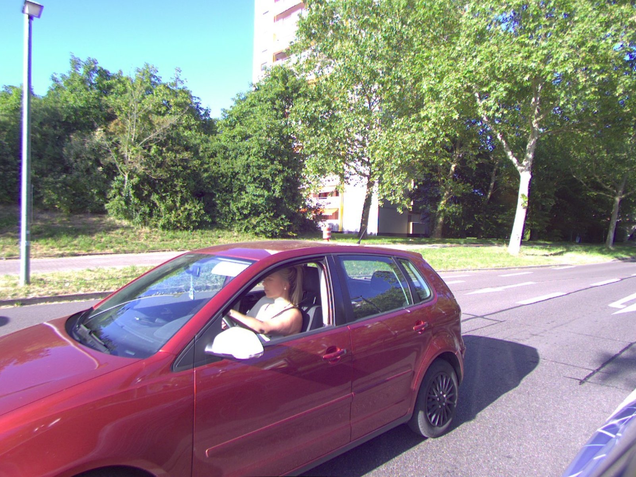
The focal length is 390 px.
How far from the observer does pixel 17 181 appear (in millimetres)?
17587

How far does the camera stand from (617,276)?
15.8 m

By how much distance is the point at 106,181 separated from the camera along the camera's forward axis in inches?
760

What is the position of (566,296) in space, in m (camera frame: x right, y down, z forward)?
(6.31, 1.43, 10.51)

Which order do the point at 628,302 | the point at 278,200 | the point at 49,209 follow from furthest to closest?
the point at 278,200
the point at 49,209
the point at 628,302

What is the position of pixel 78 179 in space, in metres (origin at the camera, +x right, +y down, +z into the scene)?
(-11.68, -2.77, 18.54)

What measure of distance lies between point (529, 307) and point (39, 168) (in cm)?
2024

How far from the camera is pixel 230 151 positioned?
75.0 ft

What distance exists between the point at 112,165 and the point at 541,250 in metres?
27.0

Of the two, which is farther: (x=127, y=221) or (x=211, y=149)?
(x=211, y=149)

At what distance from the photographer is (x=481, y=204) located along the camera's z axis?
40.4m

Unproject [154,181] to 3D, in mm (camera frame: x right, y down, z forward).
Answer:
(-8556, -2862, 20069)

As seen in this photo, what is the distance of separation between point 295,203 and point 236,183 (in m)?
3.80

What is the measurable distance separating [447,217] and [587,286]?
1052 inches

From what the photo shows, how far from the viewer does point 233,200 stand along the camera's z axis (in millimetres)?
21583

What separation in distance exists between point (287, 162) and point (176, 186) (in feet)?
25.1

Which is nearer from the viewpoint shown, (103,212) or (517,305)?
(517,305)

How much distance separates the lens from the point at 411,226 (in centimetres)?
5040

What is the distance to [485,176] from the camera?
132 feet

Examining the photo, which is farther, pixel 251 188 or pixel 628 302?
pixel 251 188

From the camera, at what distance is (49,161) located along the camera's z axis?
60.1 ft

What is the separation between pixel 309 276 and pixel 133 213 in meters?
17.3

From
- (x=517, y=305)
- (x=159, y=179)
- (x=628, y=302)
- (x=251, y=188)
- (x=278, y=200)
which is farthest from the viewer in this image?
(x=278, y=200)
